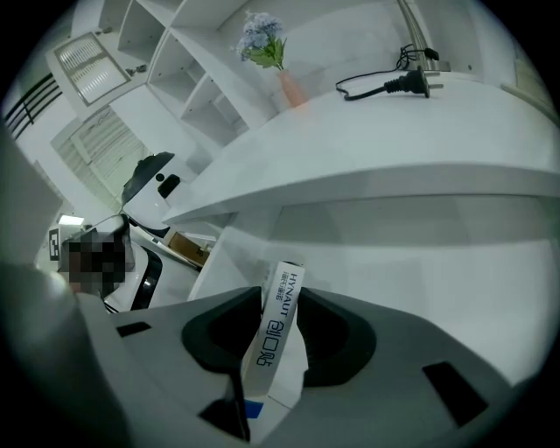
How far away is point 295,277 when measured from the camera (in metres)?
0.09

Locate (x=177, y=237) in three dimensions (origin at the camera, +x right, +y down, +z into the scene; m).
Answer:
(-0.464, 0.065, 0.515)

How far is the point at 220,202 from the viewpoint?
0.11 meters

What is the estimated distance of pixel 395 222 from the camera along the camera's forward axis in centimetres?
13.6

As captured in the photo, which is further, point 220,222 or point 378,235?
point 220,222

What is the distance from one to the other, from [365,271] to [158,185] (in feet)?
3.30

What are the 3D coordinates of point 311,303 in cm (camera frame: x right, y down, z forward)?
(2.1, 5.1, 7.6)

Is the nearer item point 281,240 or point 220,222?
point 220,222

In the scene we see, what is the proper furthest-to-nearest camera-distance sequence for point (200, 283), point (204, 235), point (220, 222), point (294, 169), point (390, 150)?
1. point (204, 235)
2. point (220, 222)
3. point (200, 283)
4. point (294, 169)
5. point (390, 150)

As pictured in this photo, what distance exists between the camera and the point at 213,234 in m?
0.22

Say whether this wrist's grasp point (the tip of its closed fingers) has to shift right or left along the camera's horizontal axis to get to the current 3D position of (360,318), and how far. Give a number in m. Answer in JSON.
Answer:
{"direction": "right", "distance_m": 0.043}

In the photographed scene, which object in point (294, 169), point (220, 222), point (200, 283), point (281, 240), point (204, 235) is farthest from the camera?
point (204, 235)

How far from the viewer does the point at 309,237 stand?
194 mm

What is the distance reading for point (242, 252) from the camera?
186 mm

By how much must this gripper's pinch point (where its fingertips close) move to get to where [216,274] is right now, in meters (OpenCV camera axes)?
(-0.071, 0.011, 0.045)

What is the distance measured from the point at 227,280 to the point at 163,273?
0.84 m

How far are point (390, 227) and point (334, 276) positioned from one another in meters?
0.09

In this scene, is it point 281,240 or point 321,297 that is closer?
point 321,297

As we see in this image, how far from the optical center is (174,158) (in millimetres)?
710

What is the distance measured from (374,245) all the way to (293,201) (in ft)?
0.43

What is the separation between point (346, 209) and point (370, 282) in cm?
10.8

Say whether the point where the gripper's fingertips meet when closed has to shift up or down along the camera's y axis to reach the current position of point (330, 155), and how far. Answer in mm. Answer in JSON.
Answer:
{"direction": "up", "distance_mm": 89}

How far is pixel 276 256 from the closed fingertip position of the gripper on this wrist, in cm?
9.8

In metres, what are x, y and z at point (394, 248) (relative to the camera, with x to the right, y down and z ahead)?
(0.133, 0.029, 0.122)

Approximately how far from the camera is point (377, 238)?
0.461 feet

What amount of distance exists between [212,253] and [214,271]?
24 mm

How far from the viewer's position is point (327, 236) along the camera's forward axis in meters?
0.18
